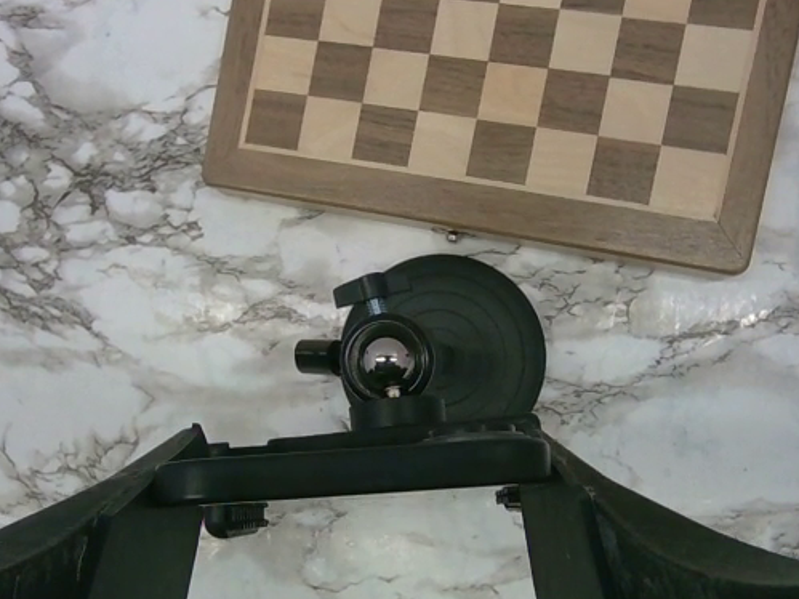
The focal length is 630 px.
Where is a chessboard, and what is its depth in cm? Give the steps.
Position in the image: (593, 112)
Endpoints: (226, 42), (777, 126)
Size in pixels = sqrt((777 - 226)^2 + (126 - 42)^2) = 557 px
True size ≈ 28.7 cm
Distance from the camera = focal length * true size / size in pixels = 630 * 28.7 / 557 = 32.5 cm
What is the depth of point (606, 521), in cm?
9.0
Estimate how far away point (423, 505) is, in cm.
35.4
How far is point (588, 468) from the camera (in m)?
0.116
